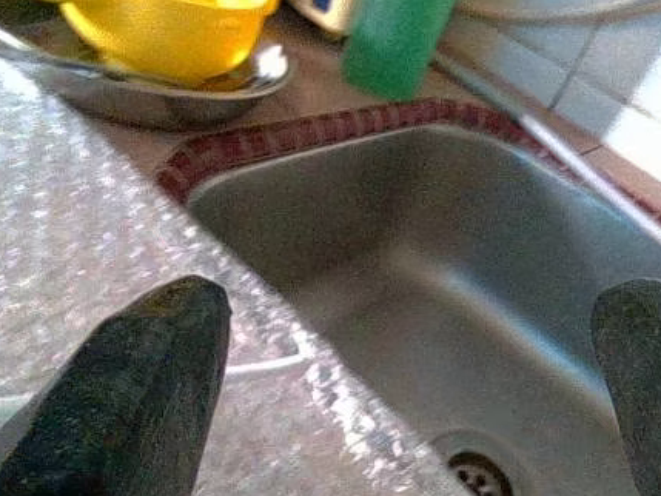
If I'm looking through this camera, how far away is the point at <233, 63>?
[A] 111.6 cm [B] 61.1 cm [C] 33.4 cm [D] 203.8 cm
C

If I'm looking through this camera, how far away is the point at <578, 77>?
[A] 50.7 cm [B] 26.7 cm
A

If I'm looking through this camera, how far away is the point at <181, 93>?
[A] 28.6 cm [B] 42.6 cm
A

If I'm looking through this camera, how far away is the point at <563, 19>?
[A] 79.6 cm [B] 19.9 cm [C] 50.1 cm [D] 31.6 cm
C

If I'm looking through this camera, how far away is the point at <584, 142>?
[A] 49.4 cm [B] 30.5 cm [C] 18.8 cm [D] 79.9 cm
A

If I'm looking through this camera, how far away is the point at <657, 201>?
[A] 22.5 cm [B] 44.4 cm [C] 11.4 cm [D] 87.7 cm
B

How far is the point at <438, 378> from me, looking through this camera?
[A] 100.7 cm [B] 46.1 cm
B

